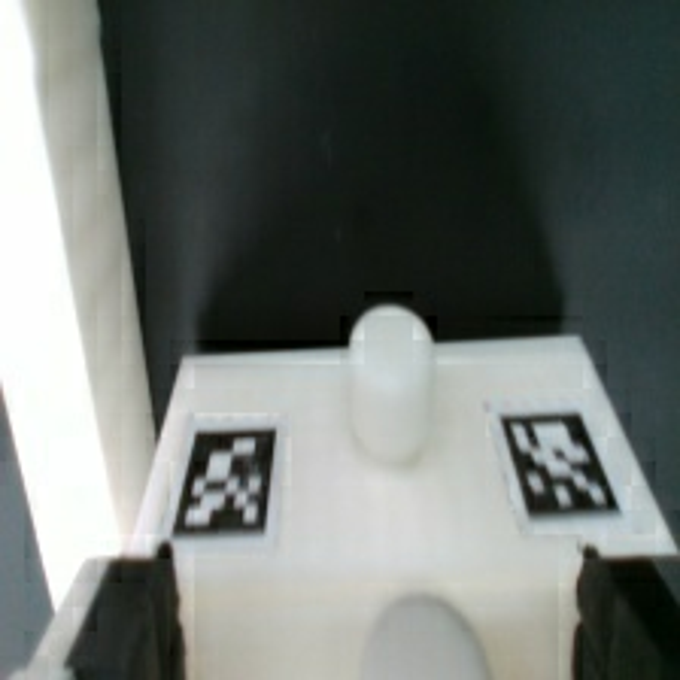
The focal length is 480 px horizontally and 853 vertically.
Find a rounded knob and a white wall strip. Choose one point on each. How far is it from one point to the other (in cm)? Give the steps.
Rounded knob: at (387, 380), depth ≈ 9.6 cm
White wall strip: at (62, 305), depth ≈ 10.1 cm
Gap in the image plane ≈ 6.9 cm
Depth gap = 10.1 - 9.6 = 0.5 cm
Total distance = √(gap in the image plane² + depth gap²) = √(6.9² + 0.5²) = 6.9 cm
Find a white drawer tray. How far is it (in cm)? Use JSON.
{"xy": [380, 502], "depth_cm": 9.4}
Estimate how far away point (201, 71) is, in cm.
11.7
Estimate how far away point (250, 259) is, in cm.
13.0
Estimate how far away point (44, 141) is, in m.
0.092
